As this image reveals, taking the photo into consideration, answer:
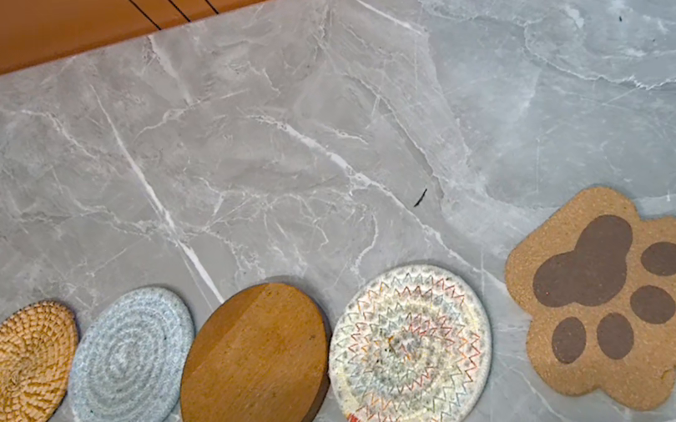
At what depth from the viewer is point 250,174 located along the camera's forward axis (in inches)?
19.07

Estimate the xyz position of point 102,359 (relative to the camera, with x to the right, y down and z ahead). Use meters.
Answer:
(-0.163, 0.104, 0.468)

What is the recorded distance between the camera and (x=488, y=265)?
0.34 m

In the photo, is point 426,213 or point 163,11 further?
point 163,11

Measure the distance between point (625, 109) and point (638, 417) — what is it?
0.18 meters

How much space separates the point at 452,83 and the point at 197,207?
22.6 centimetres

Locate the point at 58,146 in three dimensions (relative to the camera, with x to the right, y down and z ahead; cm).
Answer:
(-25.1, -5.5, 62.8)

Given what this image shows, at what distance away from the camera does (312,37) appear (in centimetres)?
52.1

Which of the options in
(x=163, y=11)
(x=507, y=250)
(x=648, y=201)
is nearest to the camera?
(x=648, y=201)

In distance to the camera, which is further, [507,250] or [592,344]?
[507,250]

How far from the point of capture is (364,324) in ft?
1.20

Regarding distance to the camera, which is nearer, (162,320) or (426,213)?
(426,213)

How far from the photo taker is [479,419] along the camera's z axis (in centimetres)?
30.8

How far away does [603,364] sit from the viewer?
0.907 feet

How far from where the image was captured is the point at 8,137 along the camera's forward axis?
0.68 metres

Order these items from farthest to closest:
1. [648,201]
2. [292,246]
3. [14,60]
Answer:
[14,60], [292,246], [648,201]

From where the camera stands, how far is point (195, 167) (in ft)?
1.71

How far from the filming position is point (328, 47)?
0.51m

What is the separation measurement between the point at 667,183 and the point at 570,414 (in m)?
0.14

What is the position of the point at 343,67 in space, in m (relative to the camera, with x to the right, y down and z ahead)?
(0.010, -0.110, 0.486)

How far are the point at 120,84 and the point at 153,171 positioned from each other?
0.414ft

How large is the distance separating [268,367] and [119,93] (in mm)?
346

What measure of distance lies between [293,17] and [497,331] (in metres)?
0.35
